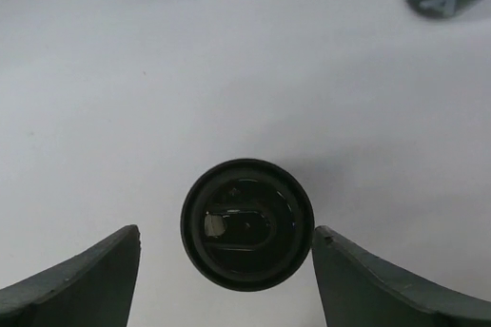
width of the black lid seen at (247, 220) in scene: 8.4 cm.
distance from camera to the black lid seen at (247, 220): 23.4 cm.
